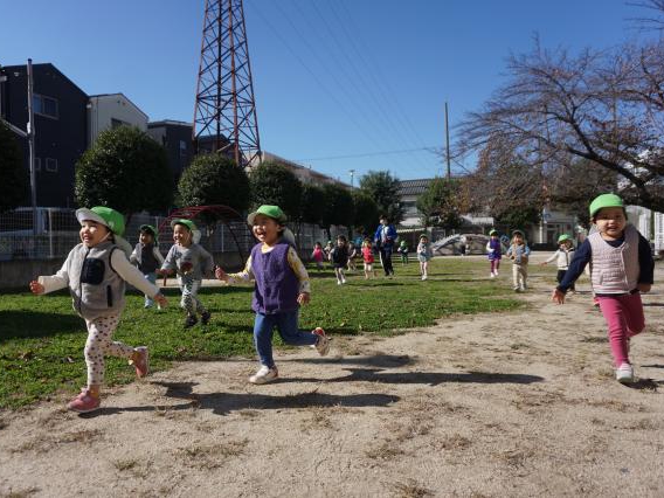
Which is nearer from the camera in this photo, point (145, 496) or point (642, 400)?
point (145, 496)

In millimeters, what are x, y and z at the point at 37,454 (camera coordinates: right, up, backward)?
(-1781, -1243, -3081)

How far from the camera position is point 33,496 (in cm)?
258

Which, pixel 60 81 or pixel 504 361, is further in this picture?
pixel 60 81

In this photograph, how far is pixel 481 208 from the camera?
72.8ft

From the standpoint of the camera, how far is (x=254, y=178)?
90.9 feet

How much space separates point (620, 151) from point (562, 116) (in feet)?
7.83

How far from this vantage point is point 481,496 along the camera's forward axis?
8.52 feet

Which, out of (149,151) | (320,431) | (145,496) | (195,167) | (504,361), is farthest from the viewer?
(195,167)

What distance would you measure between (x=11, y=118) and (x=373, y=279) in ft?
65.4

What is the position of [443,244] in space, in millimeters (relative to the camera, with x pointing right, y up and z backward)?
(8823, 321, -40825)

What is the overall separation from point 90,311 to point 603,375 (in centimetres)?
454

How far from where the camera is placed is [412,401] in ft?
13.3

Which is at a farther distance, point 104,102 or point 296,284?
point 104,102

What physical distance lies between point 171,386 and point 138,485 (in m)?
1.87

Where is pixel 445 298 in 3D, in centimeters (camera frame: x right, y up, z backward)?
(247, -108, -1120)

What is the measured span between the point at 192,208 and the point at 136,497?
14.5 meters

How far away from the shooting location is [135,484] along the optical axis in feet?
8.88

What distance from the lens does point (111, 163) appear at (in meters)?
16.5

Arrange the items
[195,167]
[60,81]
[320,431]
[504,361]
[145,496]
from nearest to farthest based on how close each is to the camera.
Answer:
[145,496], [320,431], [504,361], [195,167], [60,81]

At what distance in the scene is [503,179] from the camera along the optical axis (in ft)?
67.3

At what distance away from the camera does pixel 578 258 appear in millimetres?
4938

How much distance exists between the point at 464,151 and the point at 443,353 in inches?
631
